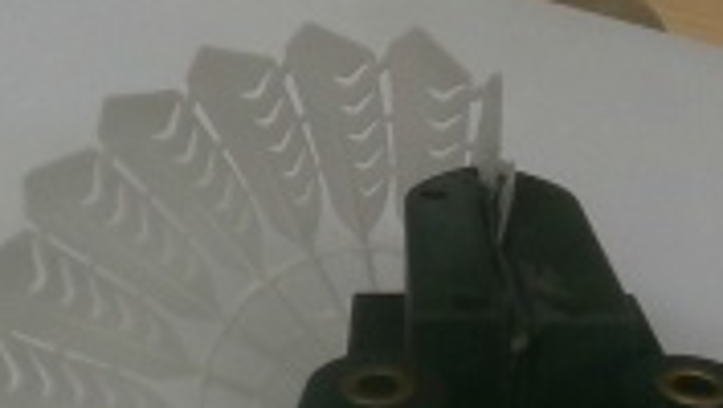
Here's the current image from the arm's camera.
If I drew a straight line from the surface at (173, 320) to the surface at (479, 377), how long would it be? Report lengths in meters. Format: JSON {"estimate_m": 0.100}
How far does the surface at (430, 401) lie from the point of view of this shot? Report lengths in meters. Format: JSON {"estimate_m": 0.071}
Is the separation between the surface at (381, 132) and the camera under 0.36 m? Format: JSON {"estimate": true}
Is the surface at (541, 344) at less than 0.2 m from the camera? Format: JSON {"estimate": true}
